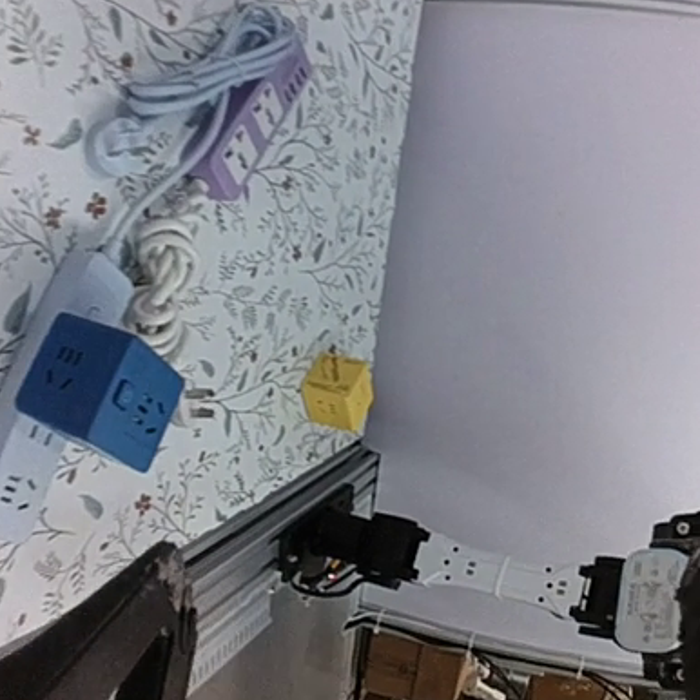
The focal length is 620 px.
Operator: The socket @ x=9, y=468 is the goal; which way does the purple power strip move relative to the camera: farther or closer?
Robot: closer
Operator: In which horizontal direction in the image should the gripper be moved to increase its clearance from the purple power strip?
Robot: right
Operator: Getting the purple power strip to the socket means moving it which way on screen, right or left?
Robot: left
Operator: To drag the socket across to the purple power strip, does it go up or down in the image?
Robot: up
